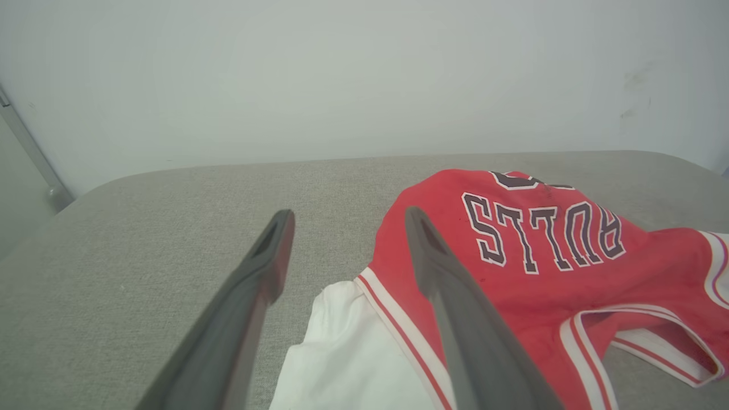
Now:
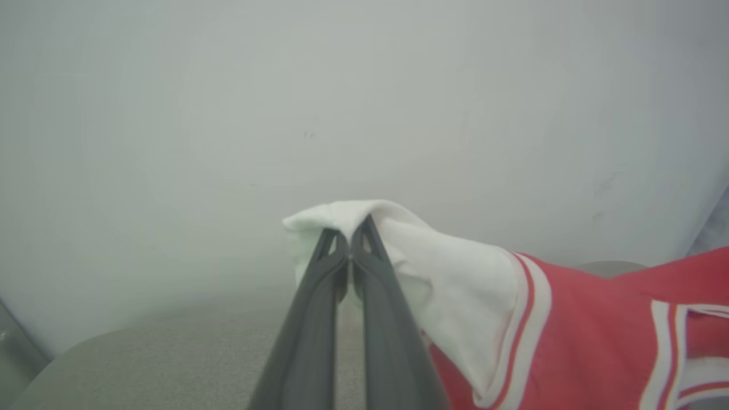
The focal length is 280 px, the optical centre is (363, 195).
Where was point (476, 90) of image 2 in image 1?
out of view
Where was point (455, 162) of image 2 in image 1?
[464, 25]
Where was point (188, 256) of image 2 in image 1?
[204, 127]
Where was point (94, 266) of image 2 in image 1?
[120, 138]
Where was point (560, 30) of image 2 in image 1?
out of view
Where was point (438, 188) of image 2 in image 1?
[446, 56]
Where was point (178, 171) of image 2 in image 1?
[188, 32]
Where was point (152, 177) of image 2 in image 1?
[164, 40]
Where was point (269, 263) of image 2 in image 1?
[279, 137]
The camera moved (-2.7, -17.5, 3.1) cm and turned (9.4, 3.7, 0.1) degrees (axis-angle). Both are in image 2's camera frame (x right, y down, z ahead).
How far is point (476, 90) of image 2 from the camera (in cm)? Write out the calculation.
Match in image 1: out of view, so can't triangulate
Estimated depth ~ 52.9 cm
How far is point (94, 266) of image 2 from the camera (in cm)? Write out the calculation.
Match in image 1: (120, 138)
Lens distortion: too large to triangulate
Estimated depth ~ 54.5 cm
